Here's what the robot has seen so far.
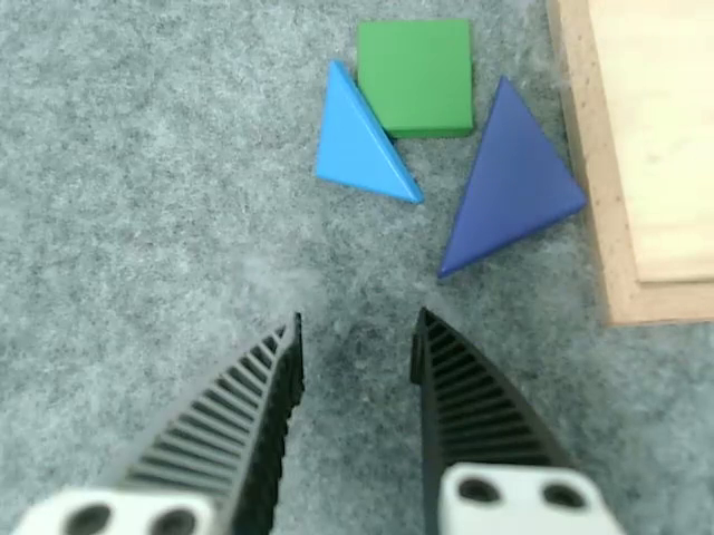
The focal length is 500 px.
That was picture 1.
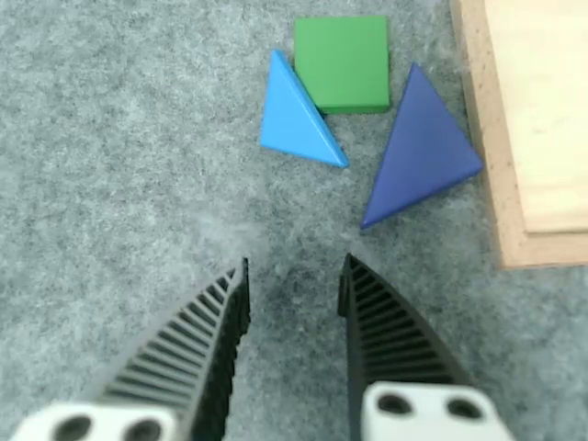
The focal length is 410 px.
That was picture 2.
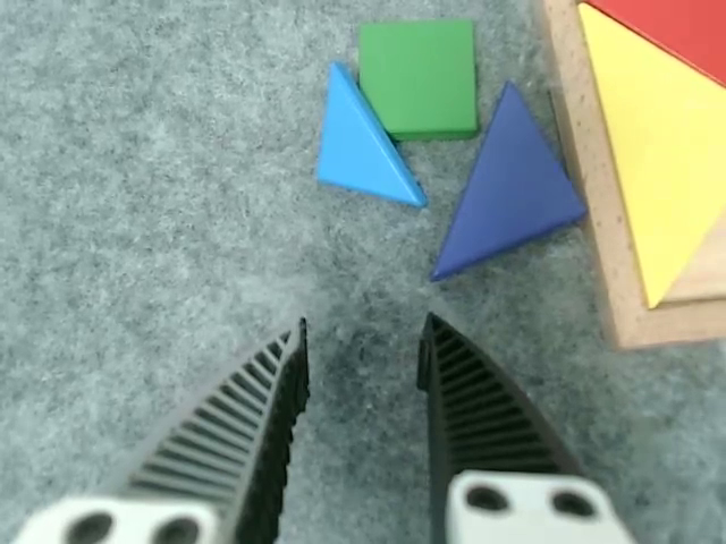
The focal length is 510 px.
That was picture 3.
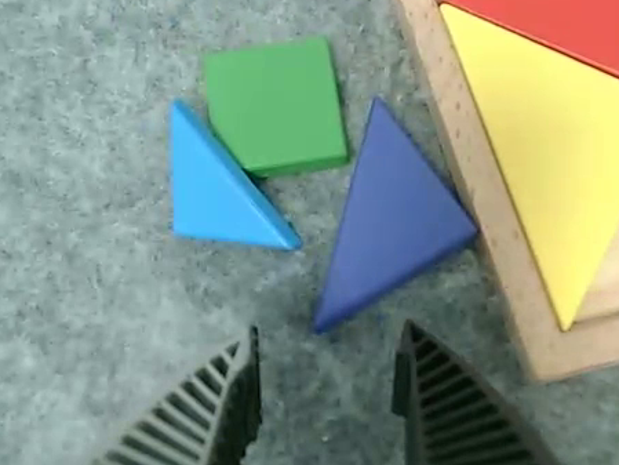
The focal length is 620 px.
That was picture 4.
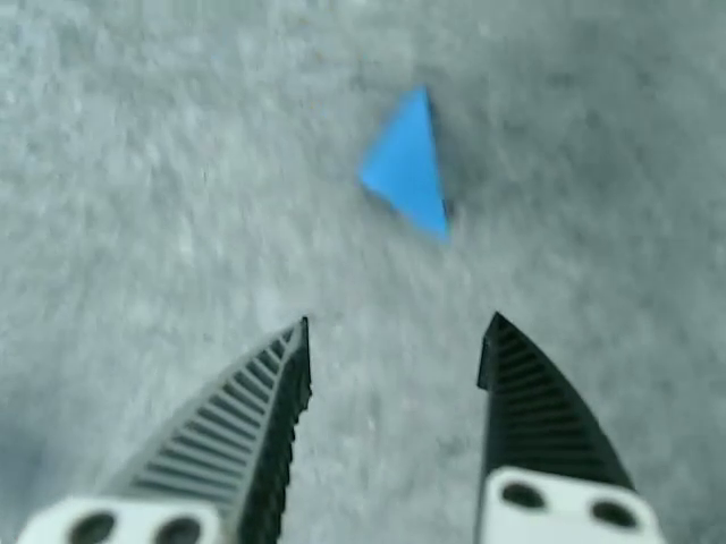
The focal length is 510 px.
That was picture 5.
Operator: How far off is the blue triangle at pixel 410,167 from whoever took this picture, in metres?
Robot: 0.182 meters
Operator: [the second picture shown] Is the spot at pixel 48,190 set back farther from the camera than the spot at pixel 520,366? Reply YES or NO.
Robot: YES
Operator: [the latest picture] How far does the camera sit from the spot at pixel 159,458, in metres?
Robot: 0.084 meters
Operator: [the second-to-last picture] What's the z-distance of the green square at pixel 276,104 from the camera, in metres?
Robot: 0.173 meters
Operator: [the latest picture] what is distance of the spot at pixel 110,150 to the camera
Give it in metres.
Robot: 0.189 meters
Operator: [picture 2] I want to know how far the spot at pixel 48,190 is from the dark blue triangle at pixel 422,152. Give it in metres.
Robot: 0.145 meters
